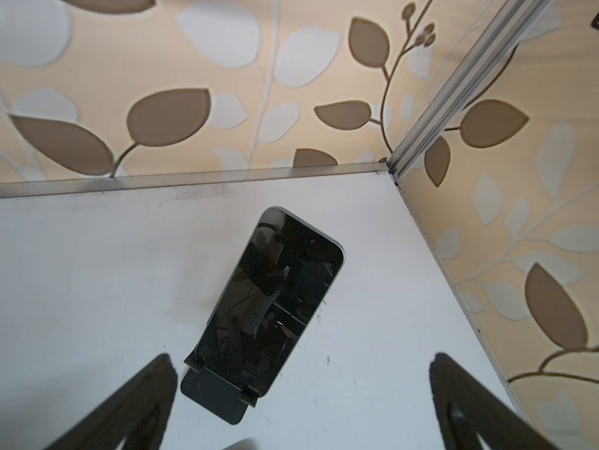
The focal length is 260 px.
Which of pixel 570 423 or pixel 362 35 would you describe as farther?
pixel 570 423

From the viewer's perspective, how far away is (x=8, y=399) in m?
0.233

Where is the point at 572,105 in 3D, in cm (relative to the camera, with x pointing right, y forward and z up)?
(34.2, 31.5, 14.0)

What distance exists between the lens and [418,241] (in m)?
0.454

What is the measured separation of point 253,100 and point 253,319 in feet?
0.857

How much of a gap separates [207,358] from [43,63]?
0.296m

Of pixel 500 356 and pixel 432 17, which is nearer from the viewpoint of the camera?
pixel 432 17

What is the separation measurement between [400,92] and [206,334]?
1.373 feet

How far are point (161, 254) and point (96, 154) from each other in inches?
5.91

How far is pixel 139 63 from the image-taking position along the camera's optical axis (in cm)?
26.7

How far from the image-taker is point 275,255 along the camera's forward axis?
0.200 metres

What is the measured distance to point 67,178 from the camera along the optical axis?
13.82 inches

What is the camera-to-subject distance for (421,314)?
0.386 meters

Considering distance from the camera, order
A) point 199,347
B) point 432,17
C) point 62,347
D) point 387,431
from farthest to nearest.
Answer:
point 432,17 → point 387,431 → point 62,347 → point 199,347

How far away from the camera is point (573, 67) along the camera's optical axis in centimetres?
30.9

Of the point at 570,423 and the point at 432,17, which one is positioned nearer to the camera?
the point at 432,17

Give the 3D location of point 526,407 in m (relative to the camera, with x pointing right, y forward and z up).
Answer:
(0.359, 0.408, -0.271)

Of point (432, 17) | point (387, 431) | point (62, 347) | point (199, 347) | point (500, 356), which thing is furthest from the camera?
point (500, 356)

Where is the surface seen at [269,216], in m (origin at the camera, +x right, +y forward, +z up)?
(-0.022, 0.193, 0.006)

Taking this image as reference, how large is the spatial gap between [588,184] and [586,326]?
0.565 ft

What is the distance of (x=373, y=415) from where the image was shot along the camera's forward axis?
0.304m

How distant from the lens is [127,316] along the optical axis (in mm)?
285

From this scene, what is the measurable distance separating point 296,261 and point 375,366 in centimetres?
21.9
